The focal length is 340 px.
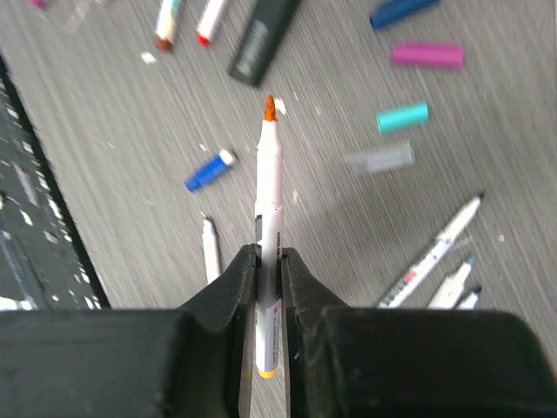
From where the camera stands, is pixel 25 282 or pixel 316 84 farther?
pixel 25 282

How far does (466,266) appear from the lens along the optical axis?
219mm

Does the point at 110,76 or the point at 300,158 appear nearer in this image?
the point at 300,158

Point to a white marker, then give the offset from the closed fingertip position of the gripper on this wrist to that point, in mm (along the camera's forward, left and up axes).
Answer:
[270, 183], offset (-36, -1, 28)

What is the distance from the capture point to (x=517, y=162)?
0.699ft

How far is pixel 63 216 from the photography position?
0.281 m

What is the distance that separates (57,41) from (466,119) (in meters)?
0.308

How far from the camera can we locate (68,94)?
26.9 centimetres

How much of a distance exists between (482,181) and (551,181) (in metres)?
0.039

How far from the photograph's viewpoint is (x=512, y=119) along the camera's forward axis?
21.1cm

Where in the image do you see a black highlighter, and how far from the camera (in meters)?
(261, 39), 0.223 meters

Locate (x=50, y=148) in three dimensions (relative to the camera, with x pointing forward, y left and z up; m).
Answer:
(0.277, 0.183, 0.053)

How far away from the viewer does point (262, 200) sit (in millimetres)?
117

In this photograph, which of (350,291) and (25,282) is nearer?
(350,291)

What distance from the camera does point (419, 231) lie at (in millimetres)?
228

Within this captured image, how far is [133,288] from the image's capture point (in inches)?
10.78

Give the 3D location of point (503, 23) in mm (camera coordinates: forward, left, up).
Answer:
(207, -141, 116)

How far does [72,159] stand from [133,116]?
0.212ft

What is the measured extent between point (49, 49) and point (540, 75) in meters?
0.349
